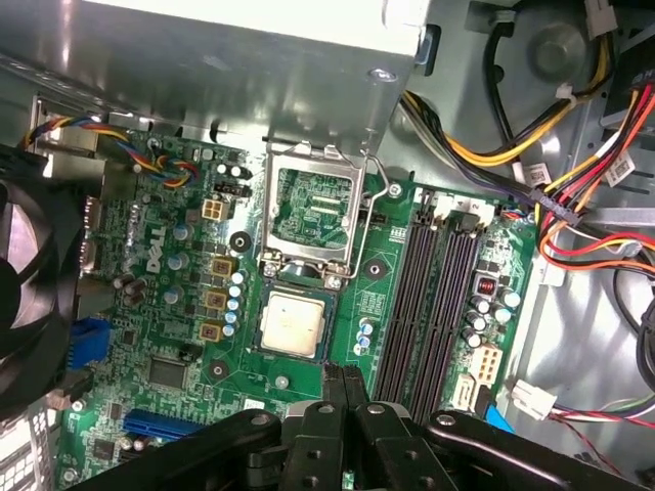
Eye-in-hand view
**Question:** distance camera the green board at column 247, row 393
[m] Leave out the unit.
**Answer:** 0.231

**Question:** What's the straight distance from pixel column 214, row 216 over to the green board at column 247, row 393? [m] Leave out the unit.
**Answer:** 0.102

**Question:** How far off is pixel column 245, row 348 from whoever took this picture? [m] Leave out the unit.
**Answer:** 0.229

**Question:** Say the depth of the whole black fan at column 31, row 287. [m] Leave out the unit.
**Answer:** 0.171

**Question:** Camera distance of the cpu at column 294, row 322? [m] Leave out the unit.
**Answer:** 0.219

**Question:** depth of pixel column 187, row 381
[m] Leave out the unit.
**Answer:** 0.233

